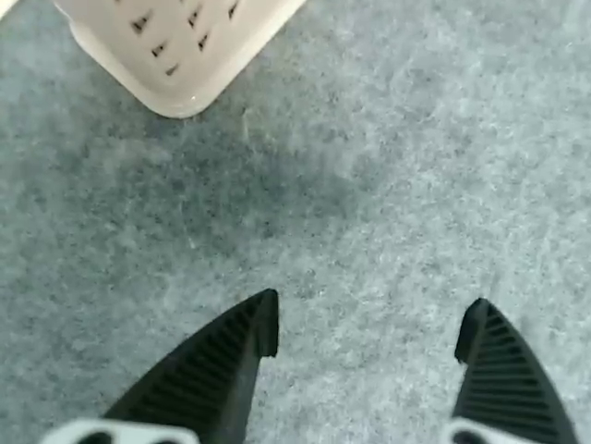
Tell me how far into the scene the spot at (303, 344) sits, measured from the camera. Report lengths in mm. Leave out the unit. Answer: 172
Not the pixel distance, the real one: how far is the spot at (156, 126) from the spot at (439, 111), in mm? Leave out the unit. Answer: 121
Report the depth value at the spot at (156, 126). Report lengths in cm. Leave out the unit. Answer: 17.5
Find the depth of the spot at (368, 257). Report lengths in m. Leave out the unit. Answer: 0.176
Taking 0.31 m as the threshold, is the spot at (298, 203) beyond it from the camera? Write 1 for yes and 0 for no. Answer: 0
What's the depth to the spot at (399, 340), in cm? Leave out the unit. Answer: 17.4
